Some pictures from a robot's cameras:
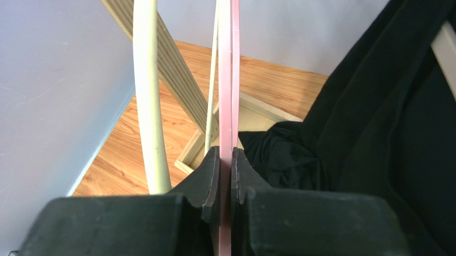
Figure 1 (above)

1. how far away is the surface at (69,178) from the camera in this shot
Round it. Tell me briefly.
Somewhere near 26 inches.
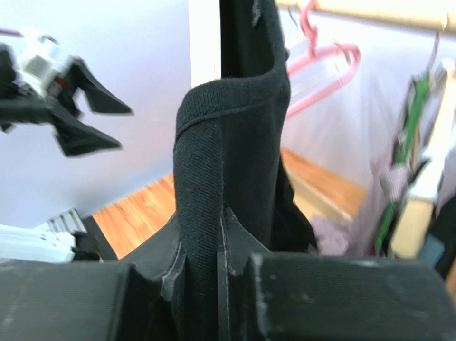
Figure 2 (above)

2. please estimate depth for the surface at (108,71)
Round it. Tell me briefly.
Approximately 33 inches.
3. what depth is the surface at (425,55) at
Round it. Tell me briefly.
It's roughly 27 inches from the lens.
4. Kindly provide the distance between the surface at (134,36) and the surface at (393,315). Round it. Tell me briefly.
Around 38 inches.
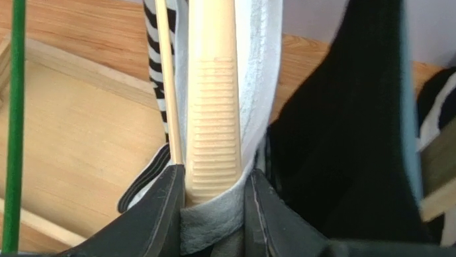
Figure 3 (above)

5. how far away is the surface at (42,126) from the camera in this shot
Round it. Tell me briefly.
Close to 24 inches.
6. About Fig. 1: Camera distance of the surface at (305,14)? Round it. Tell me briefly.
Roughly 18 inches from the viewpoint.
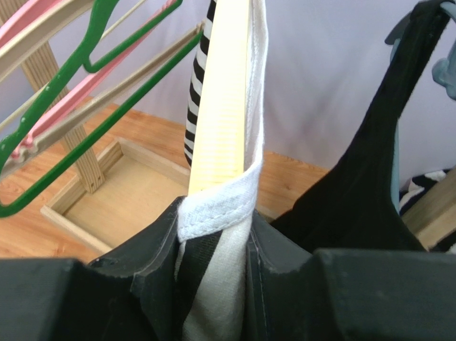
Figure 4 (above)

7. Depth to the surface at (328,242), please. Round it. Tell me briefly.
Close to 14 inches.
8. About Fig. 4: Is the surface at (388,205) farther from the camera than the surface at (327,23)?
Nope
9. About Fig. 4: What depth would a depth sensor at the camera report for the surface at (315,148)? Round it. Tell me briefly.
That's 28 inches.
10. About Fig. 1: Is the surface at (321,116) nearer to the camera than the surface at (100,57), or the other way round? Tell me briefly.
The surface at (321,116) sits closer.
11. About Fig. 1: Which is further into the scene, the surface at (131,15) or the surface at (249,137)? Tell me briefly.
It would be the surface at (249,137).
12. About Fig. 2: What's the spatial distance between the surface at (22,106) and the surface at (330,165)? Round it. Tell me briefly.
I'd say 35 inches.
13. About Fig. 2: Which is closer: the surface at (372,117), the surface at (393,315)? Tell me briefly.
The surface at (393,315) is closer.
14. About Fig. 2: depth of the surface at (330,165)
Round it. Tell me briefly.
It's roughly 41 inches from the lens.
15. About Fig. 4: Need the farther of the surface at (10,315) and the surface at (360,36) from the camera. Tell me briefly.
Looks like the surface at (360,36).
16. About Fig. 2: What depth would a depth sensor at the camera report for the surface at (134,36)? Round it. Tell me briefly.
33 inches, roughly.
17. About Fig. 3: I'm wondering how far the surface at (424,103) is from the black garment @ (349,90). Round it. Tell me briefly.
15 inches
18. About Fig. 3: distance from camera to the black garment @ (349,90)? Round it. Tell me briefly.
I'd estimate 10 inches.
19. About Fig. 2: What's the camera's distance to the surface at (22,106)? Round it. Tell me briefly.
Close to 17 inches.
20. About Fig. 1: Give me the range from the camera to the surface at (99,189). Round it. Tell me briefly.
Looks like 24 inches.
